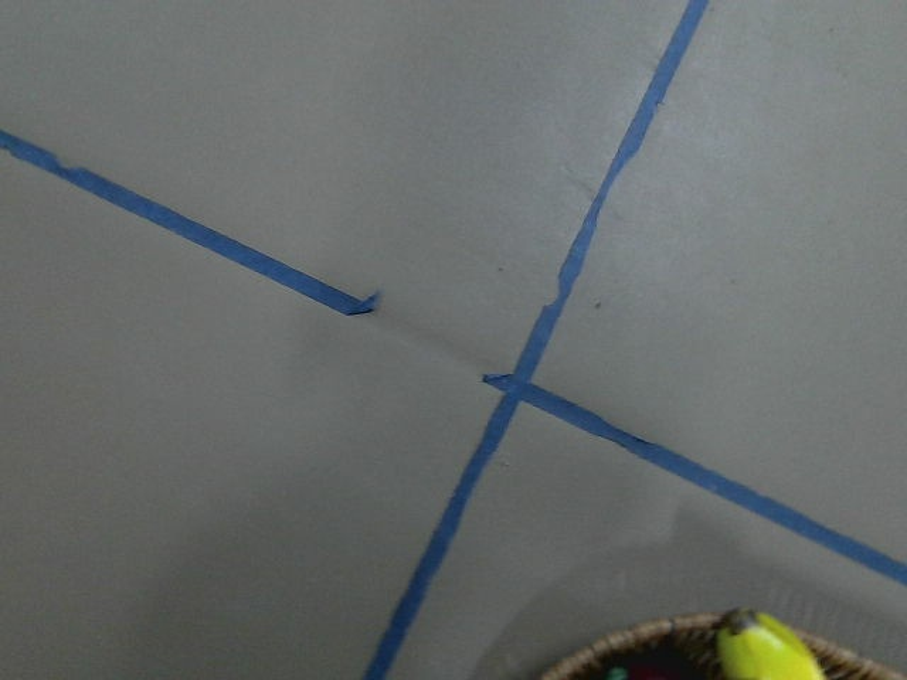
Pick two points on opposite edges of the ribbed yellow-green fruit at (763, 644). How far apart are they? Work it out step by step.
True span ≈ 3.3 cm
Endpoints: (717, 644), (802, 644)
Apparent span = 802 - 717 = 85 px
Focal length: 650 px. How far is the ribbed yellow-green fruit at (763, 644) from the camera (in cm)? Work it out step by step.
Distance from the camera = focal length × true span / apparent span = 650 × 3.3 / 85 = 25.2 cm
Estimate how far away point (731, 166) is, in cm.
35.9
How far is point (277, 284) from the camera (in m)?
0.338
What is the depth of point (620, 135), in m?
0.359
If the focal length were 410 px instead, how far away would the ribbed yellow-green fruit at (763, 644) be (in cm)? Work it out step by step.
Distance from the camera = focal length × true span / apparent span = 410 × 3.3 / 85 = 15.9 cm
